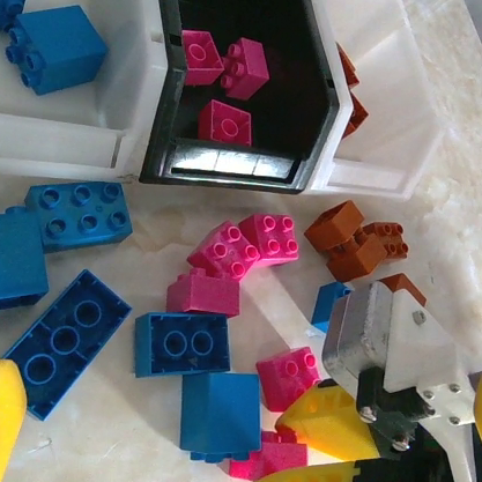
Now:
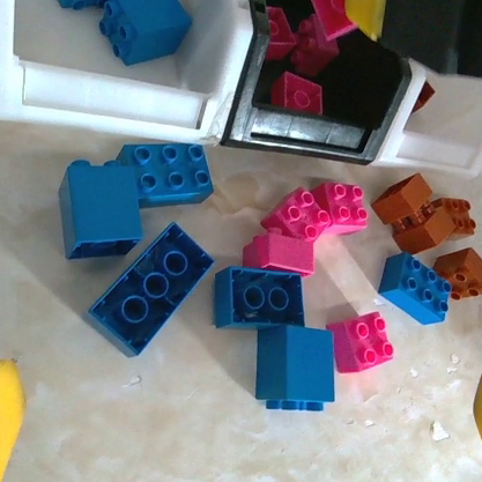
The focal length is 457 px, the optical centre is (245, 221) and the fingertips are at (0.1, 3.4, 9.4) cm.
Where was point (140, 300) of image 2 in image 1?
[46, 358]
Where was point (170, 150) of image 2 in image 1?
[83, 190]
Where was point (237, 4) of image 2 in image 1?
[150, 37]
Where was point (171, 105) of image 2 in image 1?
[82, 144]
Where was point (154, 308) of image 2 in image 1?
[64, 363]
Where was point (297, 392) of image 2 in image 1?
[221, 443]
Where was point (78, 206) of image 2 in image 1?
out of view
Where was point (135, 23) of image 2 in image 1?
[43, 53]
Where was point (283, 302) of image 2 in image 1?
[207, 346]
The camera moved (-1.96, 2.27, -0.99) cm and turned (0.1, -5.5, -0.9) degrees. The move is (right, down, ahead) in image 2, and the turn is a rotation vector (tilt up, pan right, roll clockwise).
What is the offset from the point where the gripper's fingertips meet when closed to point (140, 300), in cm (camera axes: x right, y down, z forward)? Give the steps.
In image 1: (46, 358)
Lens distortion: small
Corrected for the turn = (46, 358) rotated by (-0.1, 5.5, 0.9) degrees = (94, 351)
Disparity in y = 351 - 300 = 51 px
Pixels from centre = 351 - 221 = 130 px
Depth = (focal length * move down - pixels from centre * move ahead) / disparity = (457 * 2.27 - 130 * (-0.99)) / 51 = (1037.39 - (-128.7)) / 51 = 1166.09 / 51 = 22.9 cm
Right of the camera = (x - centre x) * depth / focal length = (140 - 245) * 22.9 / 457 = -5.3 cm
Down from the camera = (y - centre y) * depth / focal length = (300 - 221) * 22.9 / 457 = 4.0 cm
Offset = (right, down, depth) - fingertips = (-5.3, 4.0, 22.9) - (0.1, 3.4, 9.4) = (-5.4, 0.6, 13.5) cm
Between the fingers? no
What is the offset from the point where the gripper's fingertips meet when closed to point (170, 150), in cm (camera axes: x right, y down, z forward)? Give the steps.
In image 1: (83, 190)
Lens distortion: small
Corrected for the turn = (83, 190) rotated by (-0.1, 5.5, 0.9) degrees = (131, 190)
Disparity in y = 190 - 150 = 40 px
Pixels from centre = 190 - 221 = -31 px
Depth = (focal length * move down - pixels from centre * move ahead) / disparity = (457 * 2.27 - (-31) * (-0.99)) / 40 = (1037.39 - 30.69) / 40 = 1006.7 / 40 = 25.2 cm
Right of the camera = (x - centre x) * depth / focal length = (170 - 245) * 25.2 / 457 = -4.1 cm
Down from the camera = (y - centre y) * depth / focal length = (150 - 221) * 25.2 / 457 = -3.9 cm
Offset = (right, down, depth) - fingertips = (-4.1, -3.9, 25.2) - (0.1, 3.4, 9.4) = (-4.2, -7.3, 15.8) cm
Between the fingers? no
